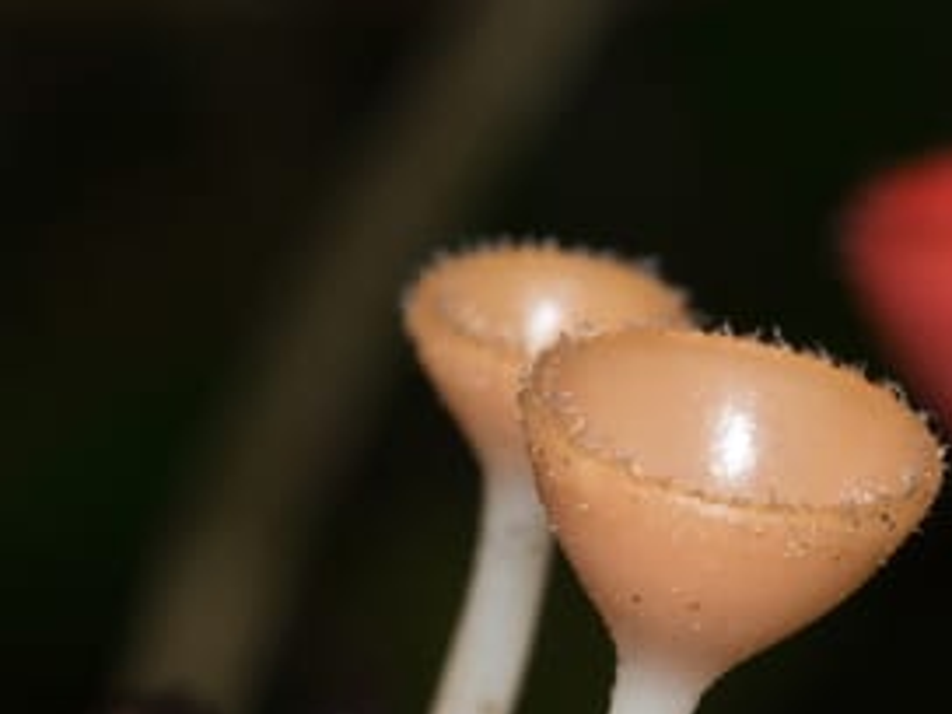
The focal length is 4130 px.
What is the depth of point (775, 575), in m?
0.125
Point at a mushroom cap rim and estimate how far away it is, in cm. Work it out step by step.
Pixel: (712, 498)
Opposite edges: (519, 390), (939, 477)
Size in pixels = √((939 - 519)² + (477 - 390)²) = 429 px
Physical size ≈ 1.3 cm
Distance = focal length × physical size / size in pixels = 4130 × 1.3 / 429 = 12.5 cm
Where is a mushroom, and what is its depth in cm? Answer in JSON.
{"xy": [502, 586], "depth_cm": 14.3}
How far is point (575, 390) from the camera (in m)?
0.124
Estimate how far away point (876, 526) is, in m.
0.124
